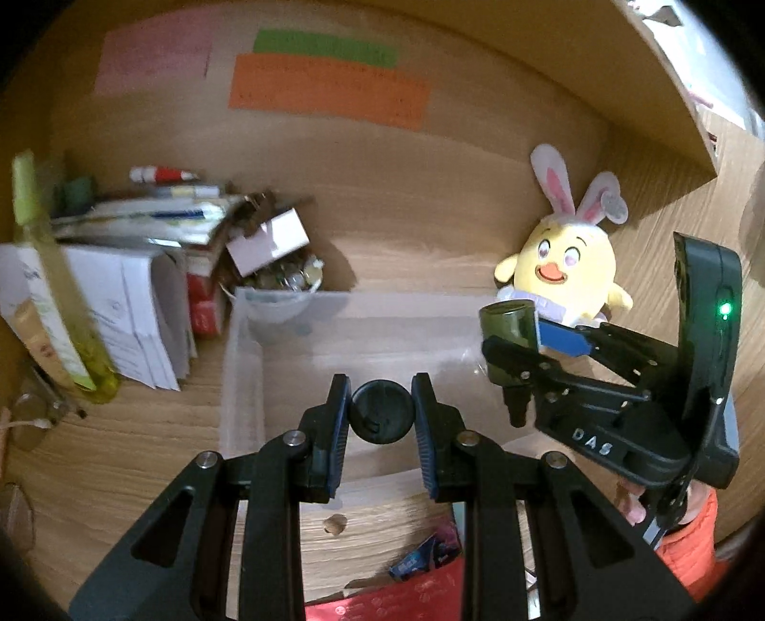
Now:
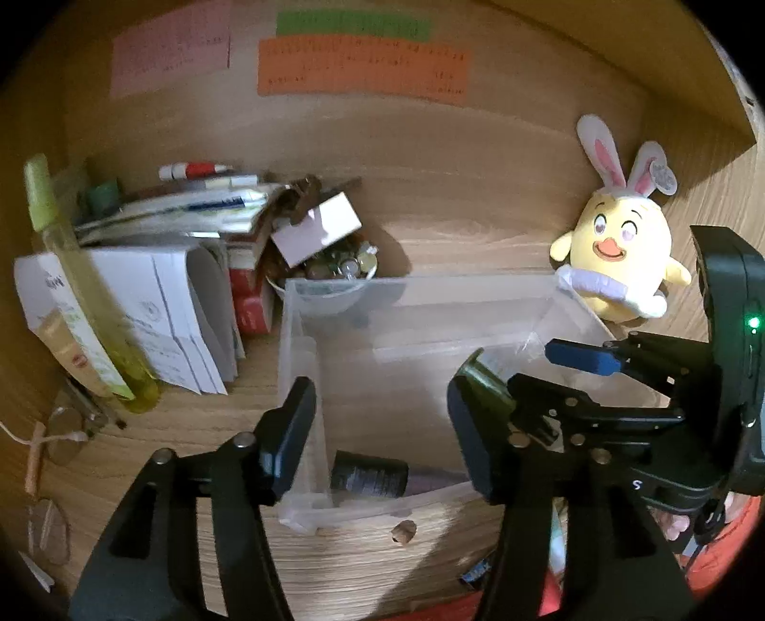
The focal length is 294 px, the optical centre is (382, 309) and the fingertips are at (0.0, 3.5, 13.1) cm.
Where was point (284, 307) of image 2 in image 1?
[233, 313]
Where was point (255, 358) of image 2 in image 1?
[206, 358]
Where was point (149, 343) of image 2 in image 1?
[111, 338]
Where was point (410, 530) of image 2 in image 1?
[340, 523]
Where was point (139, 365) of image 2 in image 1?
[101, 358]
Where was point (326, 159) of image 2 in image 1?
[285, 174]
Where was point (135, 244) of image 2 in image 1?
[104, 244]
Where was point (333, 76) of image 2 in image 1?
[300, 96]
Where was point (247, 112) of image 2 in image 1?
[218, 123]
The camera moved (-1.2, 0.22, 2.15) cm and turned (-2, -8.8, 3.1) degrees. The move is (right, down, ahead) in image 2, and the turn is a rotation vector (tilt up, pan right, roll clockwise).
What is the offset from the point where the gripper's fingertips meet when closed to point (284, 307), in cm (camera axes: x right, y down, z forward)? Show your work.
In image 1: (233, 313)
Lens distortion: small
Corrected for the turn = (233, 313) rotated by (2, 8.8, -3.1) degrees = (286, 309)
Parallax in x = 286 - 284 = 2 px, too small to triangulate
Depth ≈ 18.4 cm
Right of the camera ≈ -6.3 cm
Down from the camera ≈ -0.1 cm
Offset = (right, down, depth) - fingertips = (-6.3, -0.1, 18.4) - (0.0, 3.5, 13.1) = (-6.3, -3.6, 5.3) cm
Would closing now pinch that exact spot? no
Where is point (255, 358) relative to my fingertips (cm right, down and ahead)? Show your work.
In image 1: (206, 358)
Lens distortion: too large to triangulate
Depth ≈ 24.5 cm
Right of the camera ≈ -11.4 cm
Down from the camera ≈ 4.4 cm
Offset = (right, down, depth) - fingertips = (-11.4, 4.4, 24.5) - (0.0, 3.5, 13.1) = (-11.4, 0.9, 11.4) cm
Would closing now pinch that exact spot? no
